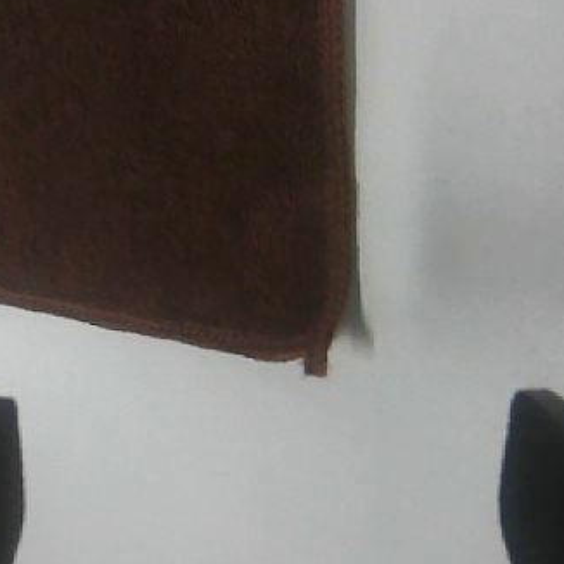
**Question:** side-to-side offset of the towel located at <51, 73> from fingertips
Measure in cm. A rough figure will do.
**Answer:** 5 to the left

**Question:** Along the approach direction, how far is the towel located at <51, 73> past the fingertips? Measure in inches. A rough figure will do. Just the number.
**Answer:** 5

